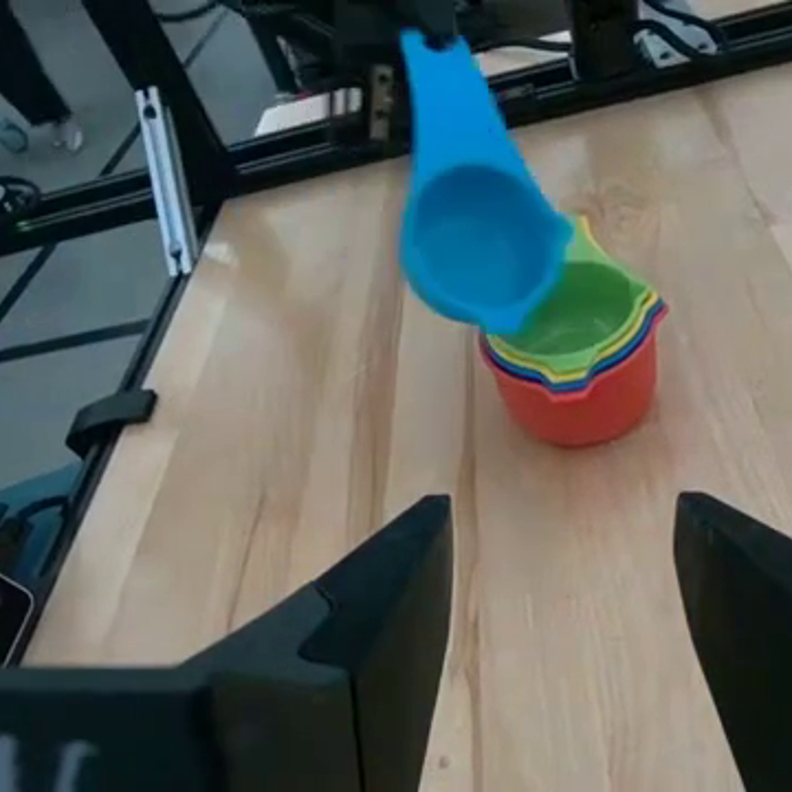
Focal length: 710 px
> Suppose the orange cup at column 573, row 419 and a cup placed at the exact middle of the image trade positions. Which way does the orange cup at column 573, row 419 travel, right or left?
left
> With y pointing up, when moving the mouse from the orange cup at column 573, row 419 to the blue measuring cup at column 485, row 234, is the vertical offset negative or positive?
positive
